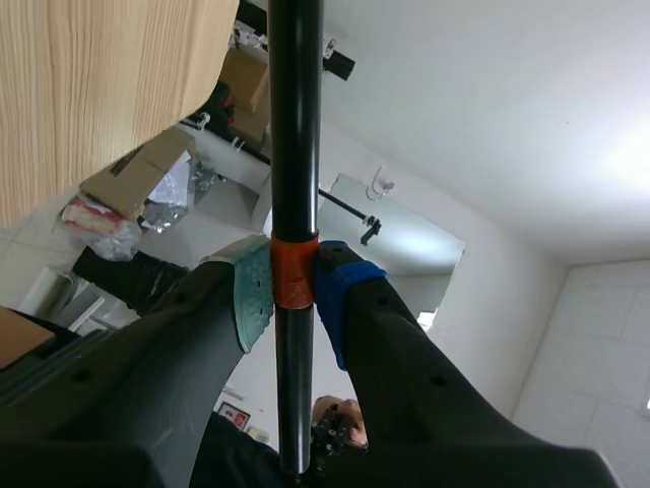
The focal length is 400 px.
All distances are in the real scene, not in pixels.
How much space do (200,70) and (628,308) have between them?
2.347 metres

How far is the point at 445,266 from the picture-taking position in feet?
8.075

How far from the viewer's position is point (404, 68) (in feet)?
5.381

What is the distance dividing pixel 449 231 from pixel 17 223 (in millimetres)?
2142

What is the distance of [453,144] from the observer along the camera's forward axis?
6.470ft

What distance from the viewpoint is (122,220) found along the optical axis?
1686 mm

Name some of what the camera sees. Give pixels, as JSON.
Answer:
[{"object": "rod", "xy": [295, 132]}]

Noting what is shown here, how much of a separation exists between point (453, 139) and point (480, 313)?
1.128 m

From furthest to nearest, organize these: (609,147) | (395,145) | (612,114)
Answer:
(395,145)
(609,147)
(612,114)

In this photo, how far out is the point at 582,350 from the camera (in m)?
2.142

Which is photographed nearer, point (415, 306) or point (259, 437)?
point (259, 437)

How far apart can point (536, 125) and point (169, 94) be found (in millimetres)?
1584

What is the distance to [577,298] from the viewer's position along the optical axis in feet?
7.776

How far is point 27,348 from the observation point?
493 mm

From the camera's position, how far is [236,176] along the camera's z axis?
2140 mm

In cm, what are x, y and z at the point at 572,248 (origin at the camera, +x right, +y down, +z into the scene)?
(142.5, 4.1, 232.9)

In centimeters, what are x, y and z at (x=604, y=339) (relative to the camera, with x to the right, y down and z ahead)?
(141.9, 50.6, 203.6)
